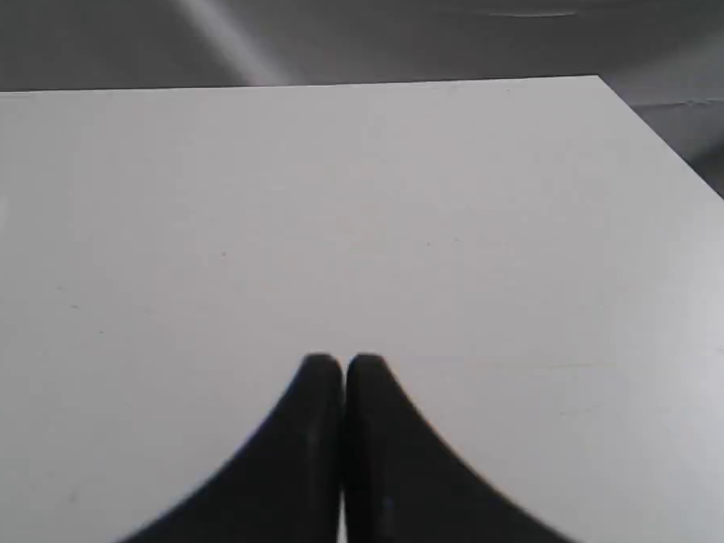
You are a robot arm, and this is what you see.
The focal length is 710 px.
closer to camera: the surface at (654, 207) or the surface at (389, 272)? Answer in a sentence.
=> Of the surface at (389, 272) and the surface at (654, 207), the one nearer the lens is the surface at (389, 272).
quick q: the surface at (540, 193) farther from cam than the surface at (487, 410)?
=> yes
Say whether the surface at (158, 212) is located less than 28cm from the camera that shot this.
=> no
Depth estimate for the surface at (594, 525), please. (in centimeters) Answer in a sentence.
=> The camera sees the surface at (594, 525) at a depth of 29.6cm.
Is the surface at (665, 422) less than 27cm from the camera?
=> no
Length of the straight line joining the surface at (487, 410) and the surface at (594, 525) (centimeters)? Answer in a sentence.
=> The direct distance between the surface at (487, 410) and the surface at (594, 525) works out to 6.9cm.
